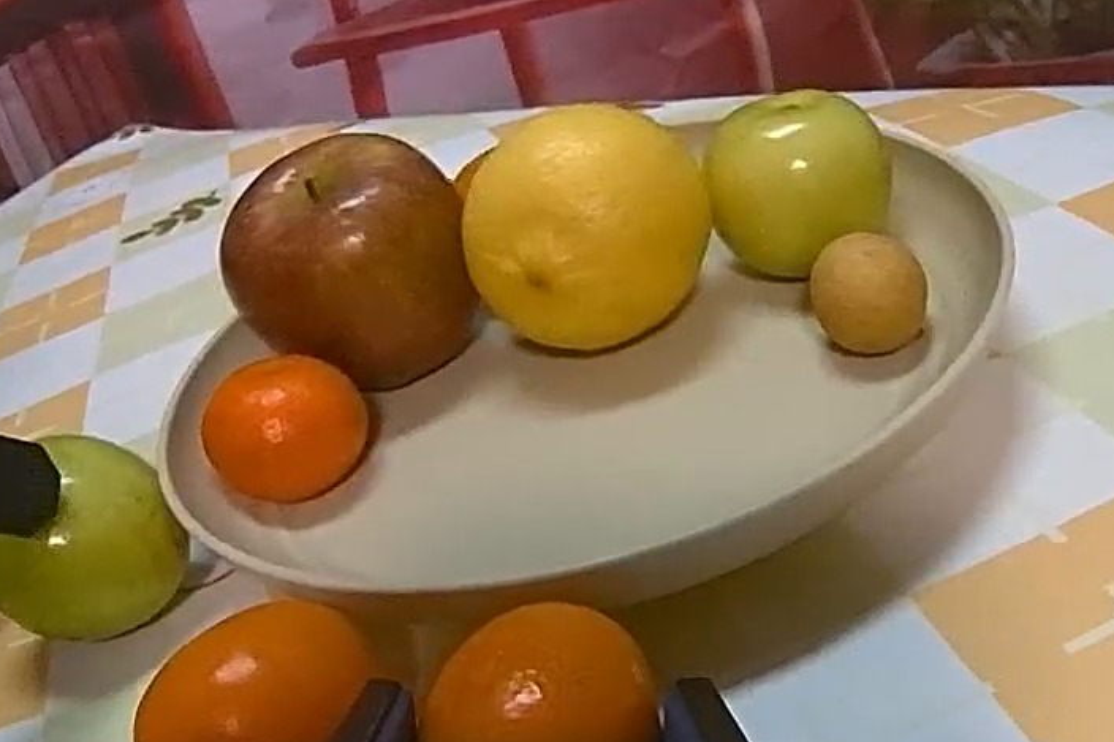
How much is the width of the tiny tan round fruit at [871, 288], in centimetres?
2.5
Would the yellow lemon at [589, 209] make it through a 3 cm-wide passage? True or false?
False
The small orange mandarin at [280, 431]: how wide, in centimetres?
3.9
